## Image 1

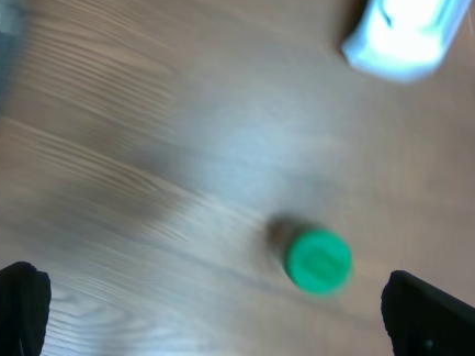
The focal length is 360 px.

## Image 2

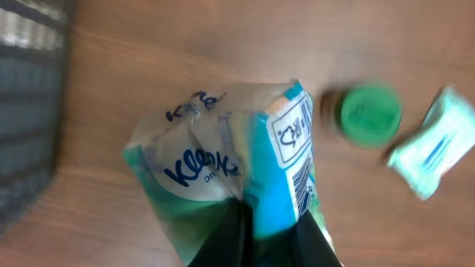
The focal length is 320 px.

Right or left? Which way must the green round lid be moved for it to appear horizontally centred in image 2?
Left
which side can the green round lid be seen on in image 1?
Right
